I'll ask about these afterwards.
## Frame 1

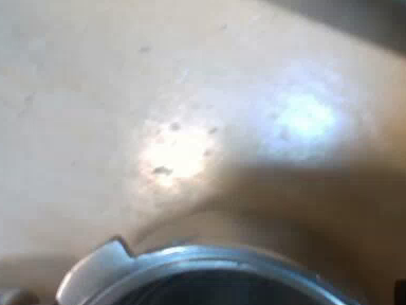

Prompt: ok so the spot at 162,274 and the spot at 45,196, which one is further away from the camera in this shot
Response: the spot at 45,196

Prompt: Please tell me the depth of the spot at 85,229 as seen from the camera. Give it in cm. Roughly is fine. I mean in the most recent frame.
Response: around 14 cm

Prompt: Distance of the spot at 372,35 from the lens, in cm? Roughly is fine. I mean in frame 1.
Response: around 12 cm

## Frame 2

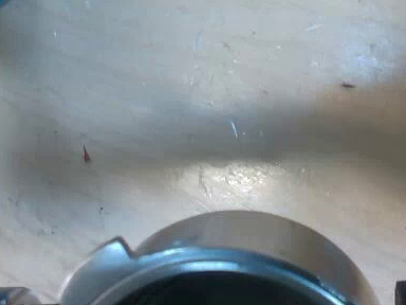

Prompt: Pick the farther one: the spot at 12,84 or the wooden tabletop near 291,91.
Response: the spot at 12,84

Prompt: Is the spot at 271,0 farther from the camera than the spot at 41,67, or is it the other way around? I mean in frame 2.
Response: the spot at 41,67

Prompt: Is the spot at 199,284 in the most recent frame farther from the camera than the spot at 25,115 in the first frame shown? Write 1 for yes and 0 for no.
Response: 0

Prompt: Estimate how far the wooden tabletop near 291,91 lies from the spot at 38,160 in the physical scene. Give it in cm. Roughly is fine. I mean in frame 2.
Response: around 11 cm

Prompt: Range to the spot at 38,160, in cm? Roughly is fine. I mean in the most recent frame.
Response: around 26 cm

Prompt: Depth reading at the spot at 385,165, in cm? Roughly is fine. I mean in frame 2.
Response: around 21 cm

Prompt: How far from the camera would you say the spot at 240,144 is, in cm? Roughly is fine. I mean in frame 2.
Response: around 23 cm

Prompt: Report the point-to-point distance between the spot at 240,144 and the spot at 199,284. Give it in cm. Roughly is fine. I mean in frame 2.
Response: around 11 cm

